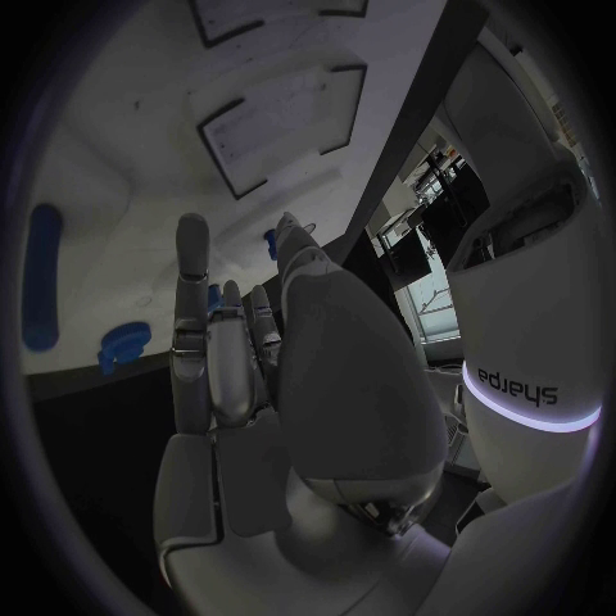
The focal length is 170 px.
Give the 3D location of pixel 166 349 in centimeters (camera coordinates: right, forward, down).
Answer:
(-25.6, 25.9, 6.3)

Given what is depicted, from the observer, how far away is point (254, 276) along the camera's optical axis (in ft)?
0.73

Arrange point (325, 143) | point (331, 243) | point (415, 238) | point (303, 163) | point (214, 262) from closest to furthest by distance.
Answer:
point (325, 143) < point (303, 163) < point (214, 262) < point (331, 243) < point (415, 238)

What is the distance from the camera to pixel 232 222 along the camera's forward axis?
0.383 feet

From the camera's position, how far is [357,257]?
130.7 cm

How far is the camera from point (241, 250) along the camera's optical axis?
0.15m

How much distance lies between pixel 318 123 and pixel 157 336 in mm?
271

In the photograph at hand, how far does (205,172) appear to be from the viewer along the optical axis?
7.0 cm

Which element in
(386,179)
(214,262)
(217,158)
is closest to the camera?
(217,158)

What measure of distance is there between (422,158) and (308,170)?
3.217 feet

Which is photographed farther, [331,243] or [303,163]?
[331,243]

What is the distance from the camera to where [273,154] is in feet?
0.21

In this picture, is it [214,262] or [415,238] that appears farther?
[415,238]

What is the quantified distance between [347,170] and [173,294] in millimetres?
185

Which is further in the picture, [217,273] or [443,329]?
[443,329]

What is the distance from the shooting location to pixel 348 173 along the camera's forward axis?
13.6 cm

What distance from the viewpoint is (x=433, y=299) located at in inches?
117.28

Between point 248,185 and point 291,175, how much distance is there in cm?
4.7

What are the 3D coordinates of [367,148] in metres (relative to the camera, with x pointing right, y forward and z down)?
(0.053, 0.114, -0.106)

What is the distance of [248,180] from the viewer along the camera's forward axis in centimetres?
7.0

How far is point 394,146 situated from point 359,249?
1.25 meters

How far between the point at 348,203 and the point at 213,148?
17.7 cm

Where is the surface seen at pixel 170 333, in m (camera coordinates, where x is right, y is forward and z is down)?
(-0.198, 0.210, 0.030)
